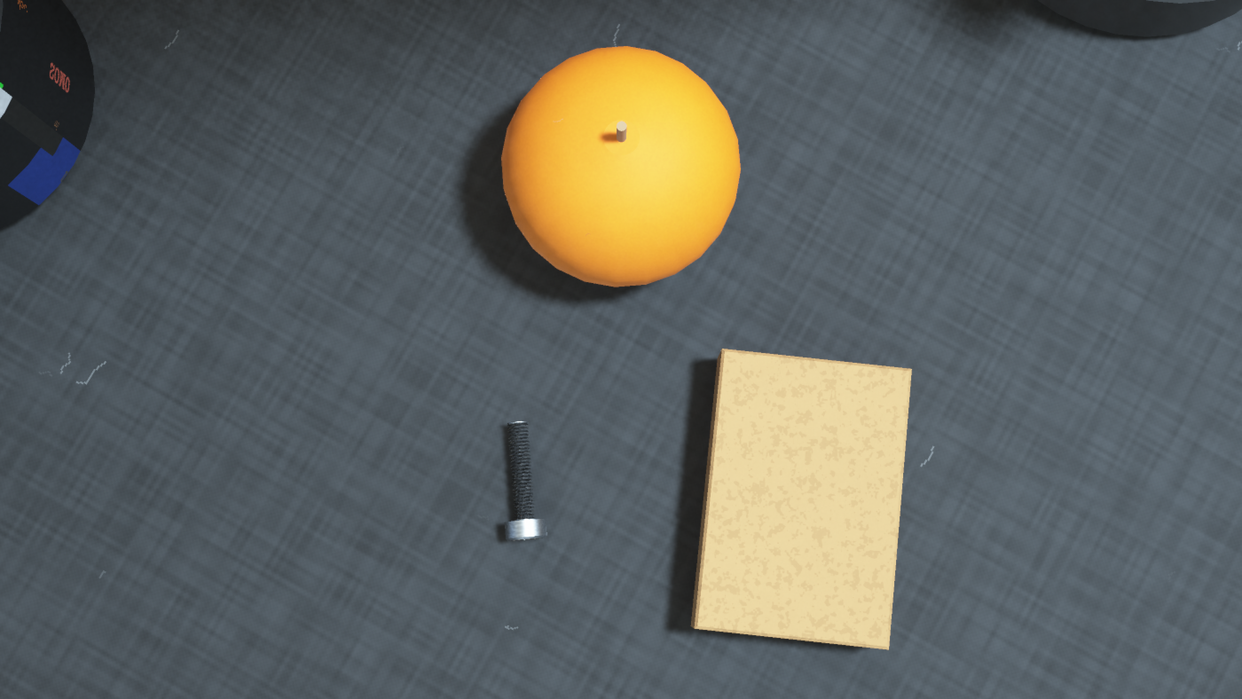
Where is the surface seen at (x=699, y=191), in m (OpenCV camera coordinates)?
(0.020, -0.040, 0.400)

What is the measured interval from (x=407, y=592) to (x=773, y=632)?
0.102 metres

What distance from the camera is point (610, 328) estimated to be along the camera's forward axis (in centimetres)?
44.6

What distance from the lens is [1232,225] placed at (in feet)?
1.480

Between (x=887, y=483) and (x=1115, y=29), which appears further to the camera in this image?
(x=1115, y=29)

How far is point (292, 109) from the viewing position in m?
0.455

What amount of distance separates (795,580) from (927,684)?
2.04 inches

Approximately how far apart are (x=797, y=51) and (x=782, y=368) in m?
0.099

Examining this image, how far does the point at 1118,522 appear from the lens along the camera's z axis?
43.9 cm

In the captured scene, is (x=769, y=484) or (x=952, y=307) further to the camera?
(x=952, y=307)

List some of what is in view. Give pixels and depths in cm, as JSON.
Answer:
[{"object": "box", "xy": [802, 499], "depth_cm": 41.9}]

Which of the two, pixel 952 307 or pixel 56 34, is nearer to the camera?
pixel 56 34

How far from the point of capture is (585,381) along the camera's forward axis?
1.456ft

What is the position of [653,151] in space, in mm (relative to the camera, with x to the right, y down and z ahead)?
(8, -50, 393)

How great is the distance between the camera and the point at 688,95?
0.402 metres

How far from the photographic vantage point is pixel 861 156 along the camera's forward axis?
45.3 cm

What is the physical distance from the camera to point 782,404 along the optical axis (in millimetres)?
423
